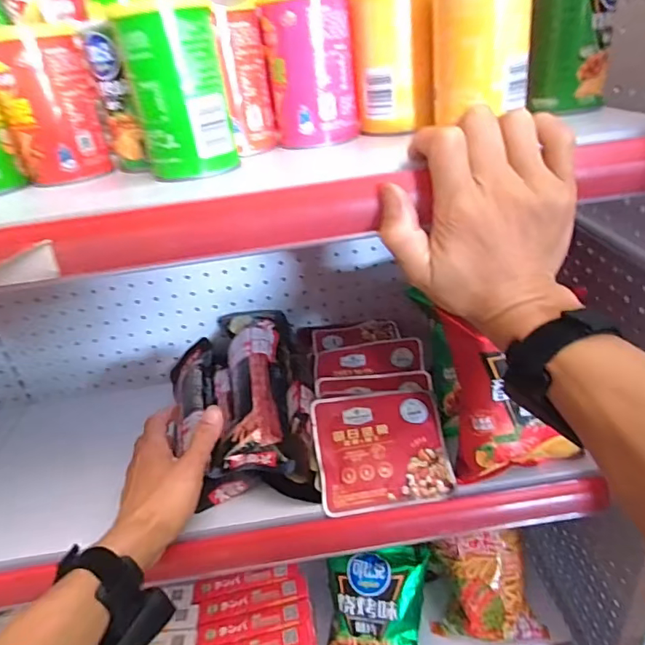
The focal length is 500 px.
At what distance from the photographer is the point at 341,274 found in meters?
0.687

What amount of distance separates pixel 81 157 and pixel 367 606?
1.965 feet

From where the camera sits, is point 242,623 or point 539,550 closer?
point 242,623

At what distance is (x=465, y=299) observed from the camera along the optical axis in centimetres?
33.0

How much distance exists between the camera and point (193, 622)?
667 millimetres

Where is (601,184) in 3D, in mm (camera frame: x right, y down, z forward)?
(195, -96, 348)

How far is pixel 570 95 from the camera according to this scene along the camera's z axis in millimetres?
396

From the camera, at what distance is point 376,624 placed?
2.044 feet

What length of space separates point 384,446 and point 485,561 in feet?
0.952

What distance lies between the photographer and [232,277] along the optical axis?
0.674 m

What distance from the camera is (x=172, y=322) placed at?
27.60 inches

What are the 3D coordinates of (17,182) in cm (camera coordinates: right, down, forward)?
(-25.3, -11.6, 41.1)

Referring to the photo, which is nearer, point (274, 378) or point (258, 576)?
point (274, 378)

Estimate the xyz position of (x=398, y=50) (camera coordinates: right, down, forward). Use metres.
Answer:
(0.060, -0.216, 0.395)

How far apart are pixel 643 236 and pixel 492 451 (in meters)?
0.265

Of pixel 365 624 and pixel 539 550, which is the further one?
pixel 539 550

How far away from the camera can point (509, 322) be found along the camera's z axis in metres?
0.315

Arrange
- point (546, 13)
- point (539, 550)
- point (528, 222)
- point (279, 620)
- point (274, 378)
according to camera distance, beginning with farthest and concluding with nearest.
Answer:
point (539, 550)
point (279, 620)
point (274, 378)
point (546, 13)
point (528, 222)

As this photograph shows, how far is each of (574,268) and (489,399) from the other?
305 mm

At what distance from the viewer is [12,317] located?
26.65 inches

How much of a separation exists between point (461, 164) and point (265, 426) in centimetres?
33.7

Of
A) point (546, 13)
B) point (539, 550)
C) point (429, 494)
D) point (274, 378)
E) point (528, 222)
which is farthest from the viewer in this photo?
point (539, 550)

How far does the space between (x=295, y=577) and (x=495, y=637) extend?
10.96 inches
